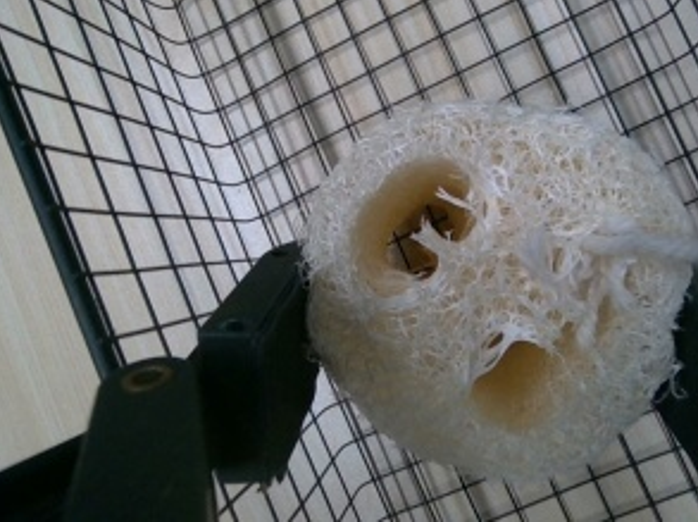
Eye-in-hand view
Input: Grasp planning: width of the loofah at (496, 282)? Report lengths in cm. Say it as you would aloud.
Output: Six centimetres
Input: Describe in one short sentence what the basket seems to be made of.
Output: The basket seems to be made of black metal wire.
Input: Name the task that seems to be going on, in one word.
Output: Grasping
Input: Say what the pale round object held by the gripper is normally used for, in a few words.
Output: Scrubbing skin while bathing
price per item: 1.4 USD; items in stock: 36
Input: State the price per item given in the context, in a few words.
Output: 1.4 USD
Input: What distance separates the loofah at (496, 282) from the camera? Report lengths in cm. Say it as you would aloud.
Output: Eight centimetres
